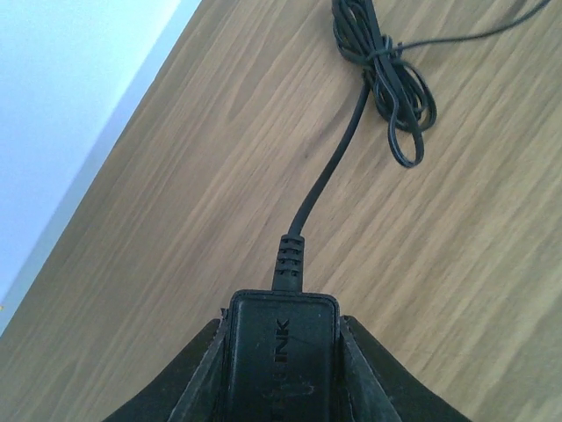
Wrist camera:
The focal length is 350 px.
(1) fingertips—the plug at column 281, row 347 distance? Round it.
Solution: 2 centimeters
